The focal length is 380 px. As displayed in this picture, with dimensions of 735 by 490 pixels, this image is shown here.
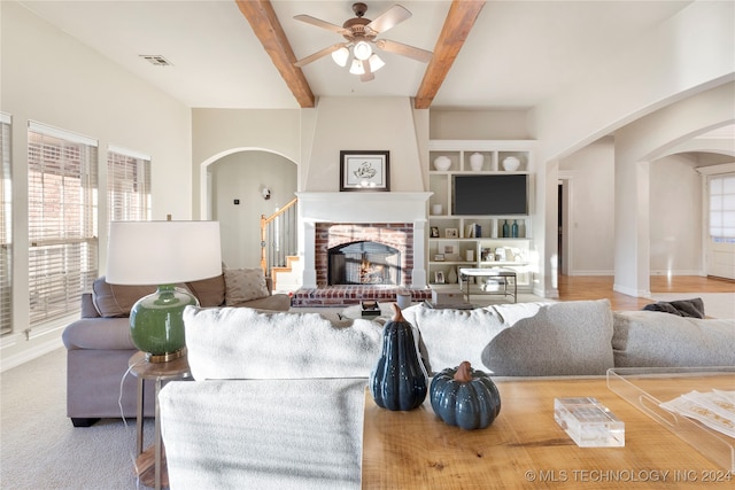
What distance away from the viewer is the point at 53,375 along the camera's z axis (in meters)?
3.00

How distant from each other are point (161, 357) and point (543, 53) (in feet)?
14.9

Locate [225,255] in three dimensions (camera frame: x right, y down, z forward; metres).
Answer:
(-2.80, 0.20, 7.52)

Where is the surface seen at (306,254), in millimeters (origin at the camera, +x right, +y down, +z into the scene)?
(-895, 134, 5551)

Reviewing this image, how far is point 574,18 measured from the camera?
3.45 metres

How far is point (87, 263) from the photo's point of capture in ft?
13.7

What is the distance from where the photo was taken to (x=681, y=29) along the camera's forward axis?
336cm

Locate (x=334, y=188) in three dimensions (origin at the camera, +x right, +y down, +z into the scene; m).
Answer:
(-0.47, -0.81, 5.49)

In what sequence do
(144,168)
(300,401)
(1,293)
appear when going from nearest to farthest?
1. (300,401)
2. (1,293)
3. (144,168)

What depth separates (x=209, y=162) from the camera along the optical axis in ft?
20.6

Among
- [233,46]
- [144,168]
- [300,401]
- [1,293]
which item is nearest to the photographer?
[300,401]

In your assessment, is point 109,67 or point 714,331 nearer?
point 714,331

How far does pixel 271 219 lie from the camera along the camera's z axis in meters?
6.54

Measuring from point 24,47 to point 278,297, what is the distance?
313cm

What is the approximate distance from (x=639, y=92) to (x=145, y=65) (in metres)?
5.46

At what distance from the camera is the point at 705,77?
10.2 ft

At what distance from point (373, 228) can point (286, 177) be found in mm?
2824

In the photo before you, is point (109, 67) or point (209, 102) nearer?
point (109, 67)

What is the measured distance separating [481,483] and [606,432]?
30 cm

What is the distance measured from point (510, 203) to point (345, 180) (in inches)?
103

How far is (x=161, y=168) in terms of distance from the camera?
5.45 metres

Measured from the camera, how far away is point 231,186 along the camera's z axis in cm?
754

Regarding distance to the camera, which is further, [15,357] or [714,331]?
[15,357]
